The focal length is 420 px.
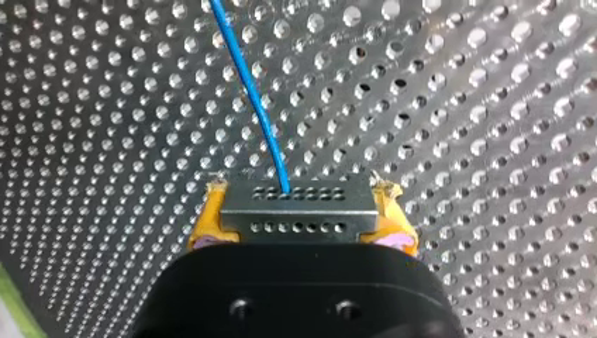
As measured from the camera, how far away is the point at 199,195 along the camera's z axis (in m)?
0.322

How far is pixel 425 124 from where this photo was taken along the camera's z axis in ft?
0.785

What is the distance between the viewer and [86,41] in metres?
0.279

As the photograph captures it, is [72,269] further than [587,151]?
Yes

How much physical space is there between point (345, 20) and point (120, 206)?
244 mm

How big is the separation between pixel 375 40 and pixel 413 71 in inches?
1.04

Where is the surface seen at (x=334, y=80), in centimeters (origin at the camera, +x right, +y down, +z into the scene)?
(2.1, -5.3, 24.2)

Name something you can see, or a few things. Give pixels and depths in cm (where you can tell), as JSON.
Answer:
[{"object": "connector", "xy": [300, 214], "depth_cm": 11.3}, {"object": "blue cable", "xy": [255, 99]}]

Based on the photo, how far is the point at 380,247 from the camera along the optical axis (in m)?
0.087

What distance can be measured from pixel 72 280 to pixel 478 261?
0.391 metres

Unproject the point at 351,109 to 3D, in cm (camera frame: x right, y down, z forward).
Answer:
(3.2, -3.9, 25.1)

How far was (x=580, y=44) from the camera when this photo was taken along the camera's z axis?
0.197 metres

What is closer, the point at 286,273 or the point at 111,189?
the point at 286,273

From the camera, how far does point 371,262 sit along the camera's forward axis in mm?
83

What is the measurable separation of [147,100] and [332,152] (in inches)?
5.32

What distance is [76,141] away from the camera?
13.01 inches

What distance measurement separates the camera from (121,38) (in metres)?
0.274

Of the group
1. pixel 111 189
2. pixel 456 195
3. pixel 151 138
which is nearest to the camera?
pixel 456 195
